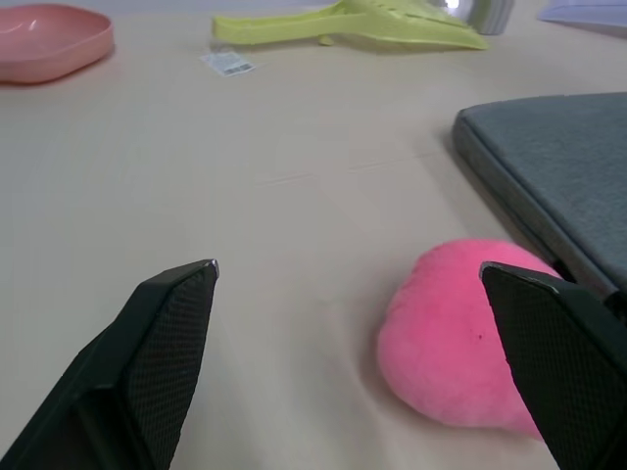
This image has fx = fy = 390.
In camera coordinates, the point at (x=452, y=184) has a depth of 289 millimetres.
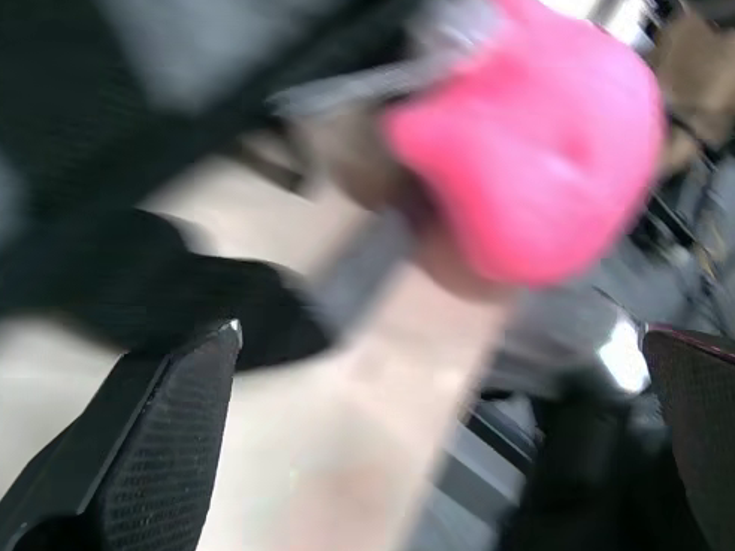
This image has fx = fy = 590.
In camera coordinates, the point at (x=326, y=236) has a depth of 173 millimetres.
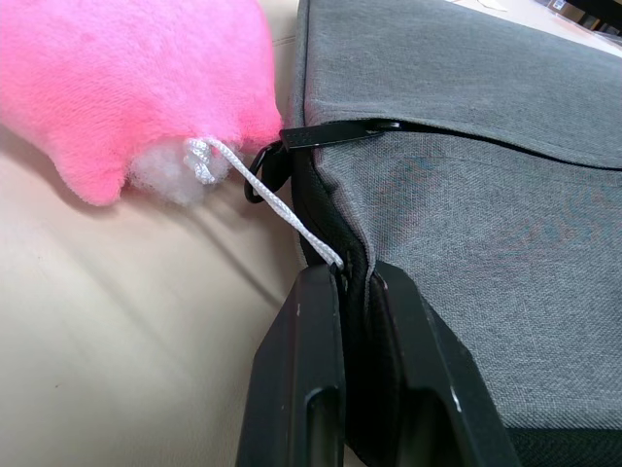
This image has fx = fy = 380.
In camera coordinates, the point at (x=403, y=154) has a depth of 119 millimetres.
